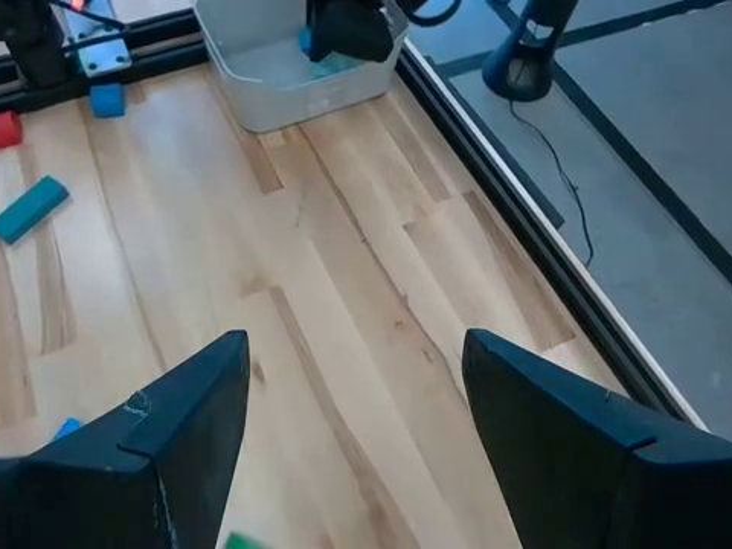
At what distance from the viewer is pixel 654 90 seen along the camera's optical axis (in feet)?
6.242

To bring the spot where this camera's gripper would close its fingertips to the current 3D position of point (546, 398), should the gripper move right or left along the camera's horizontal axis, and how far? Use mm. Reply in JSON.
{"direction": "right", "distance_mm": 27}

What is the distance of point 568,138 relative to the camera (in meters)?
1.749

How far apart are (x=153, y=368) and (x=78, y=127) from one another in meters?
0.288

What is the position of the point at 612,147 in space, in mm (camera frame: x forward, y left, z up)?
(1751, -827, 431)

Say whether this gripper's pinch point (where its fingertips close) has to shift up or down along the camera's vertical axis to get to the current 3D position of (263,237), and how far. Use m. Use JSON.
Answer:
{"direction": "up", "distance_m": 0.054}

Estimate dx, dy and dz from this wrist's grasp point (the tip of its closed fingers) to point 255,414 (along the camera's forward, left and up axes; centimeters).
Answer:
(28.3, 8.9, -9.4)

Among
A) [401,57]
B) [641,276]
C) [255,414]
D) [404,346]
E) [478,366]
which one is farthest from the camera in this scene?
[641,276]

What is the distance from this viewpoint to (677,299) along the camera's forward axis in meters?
1.503

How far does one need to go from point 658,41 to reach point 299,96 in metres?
2.088

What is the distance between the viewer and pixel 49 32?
1.509 feet

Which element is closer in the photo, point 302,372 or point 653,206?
point 302,372

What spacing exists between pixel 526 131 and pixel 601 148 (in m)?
0.254

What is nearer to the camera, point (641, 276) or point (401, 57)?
point (401, 57)

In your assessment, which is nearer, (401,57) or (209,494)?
(209,494)

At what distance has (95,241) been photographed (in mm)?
443

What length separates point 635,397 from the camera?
17.19 inches

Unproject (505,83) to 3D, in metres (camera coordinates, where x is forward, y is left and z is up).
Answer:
(1.784, -0.484, 0.672)

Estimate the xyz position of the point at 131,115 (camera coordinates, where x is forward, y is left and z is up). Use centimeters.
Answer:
(51.6, 25.5, 17.4)

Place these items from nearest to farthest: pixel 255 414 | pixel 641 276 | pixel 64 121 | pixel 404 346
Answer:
pixel 255 414, pixel 404 346, pixel 64 121, pixel 641 276

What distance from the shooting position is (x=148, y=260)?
0.441m

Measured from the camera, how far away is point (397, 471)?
38.7 centimetres

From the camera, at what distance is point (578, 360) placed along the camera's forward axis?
0.448m

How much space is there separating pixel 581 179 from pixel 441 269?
1386mm

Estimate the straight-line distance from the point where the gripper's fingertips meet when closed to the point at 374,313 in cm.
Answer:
33.5

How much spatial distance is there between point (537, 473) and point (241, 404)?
5.4cm
